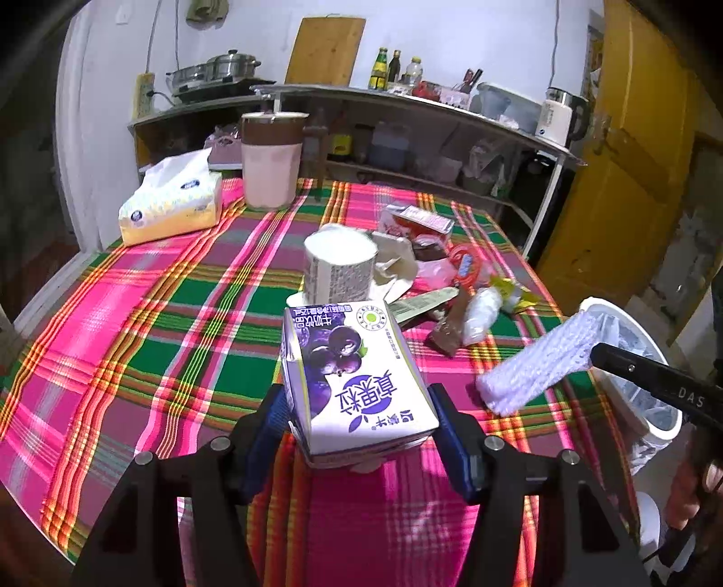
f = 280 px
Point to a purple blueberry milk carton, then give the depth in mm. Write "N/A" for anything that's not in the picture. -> (357, 375), 104 mm
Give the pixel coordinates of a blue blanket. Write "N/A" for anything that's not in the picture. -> N/A
